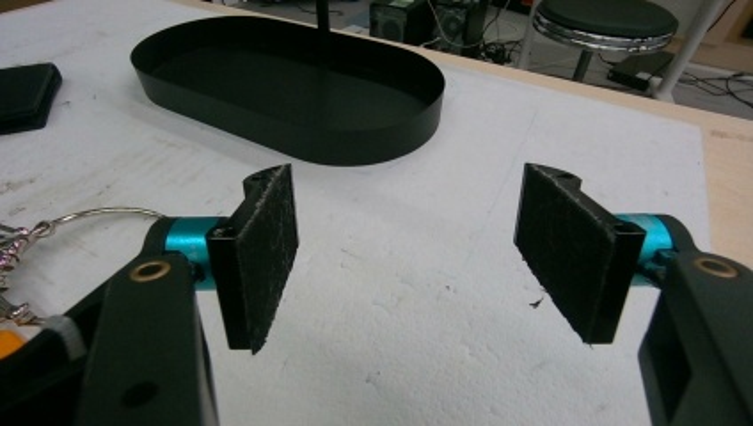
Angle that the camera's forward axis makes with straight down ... 46 deg
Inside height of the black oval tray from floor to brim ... 1.1 inches
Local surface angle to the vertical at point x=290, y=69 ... 88 deg
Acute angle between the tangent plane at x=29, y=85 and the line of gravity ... 89 deg
